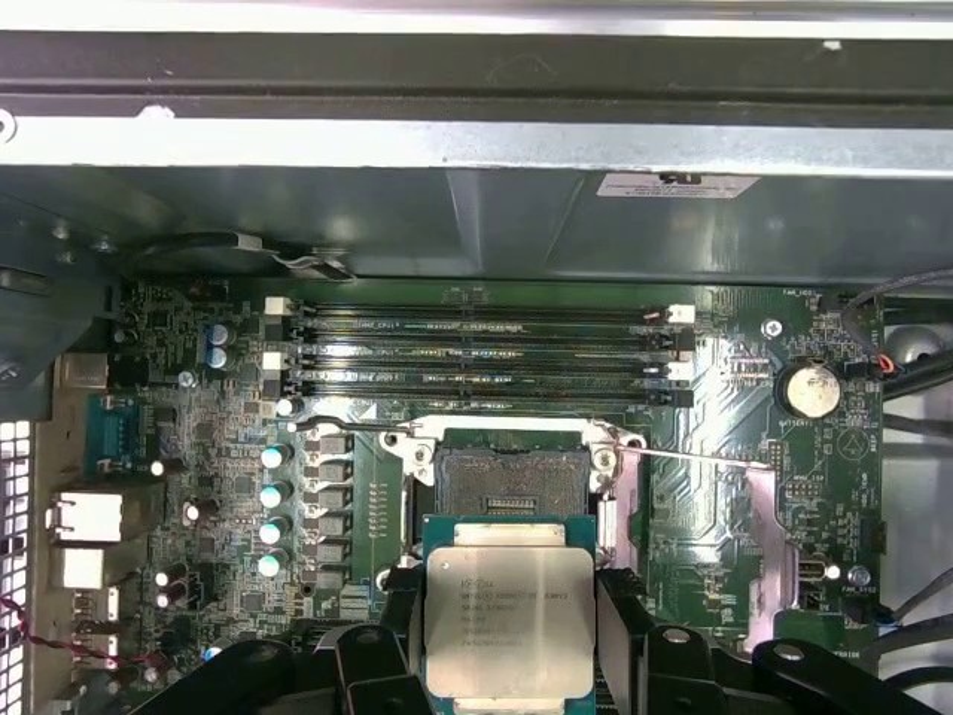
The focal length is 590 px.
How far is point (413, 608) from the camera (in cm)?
12.9
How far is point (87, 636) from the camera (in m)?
0.218
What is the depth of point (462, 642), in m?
0.144
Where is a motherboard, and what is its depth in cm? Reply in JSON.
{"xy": [300, 417], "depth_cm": 23.4}
